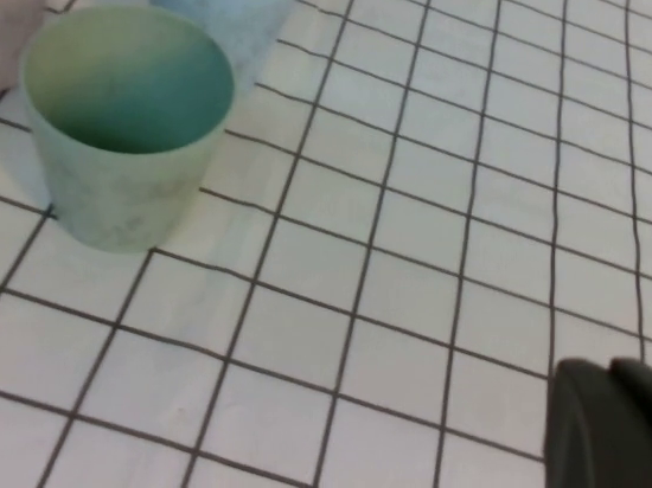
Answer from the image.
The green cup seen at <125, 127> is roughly 7.4 cm across.
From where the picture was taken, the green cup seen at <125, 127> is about 32.4 cm away.
